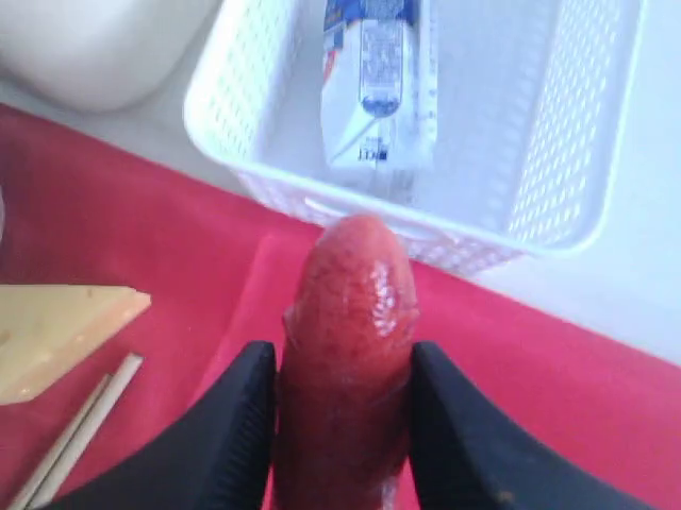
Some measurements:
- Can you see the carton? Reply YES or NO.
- YES
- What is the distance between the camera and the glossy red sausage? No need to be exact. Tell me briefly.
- In this image, the depth of the glossy red sausage is roughly 4 inches.
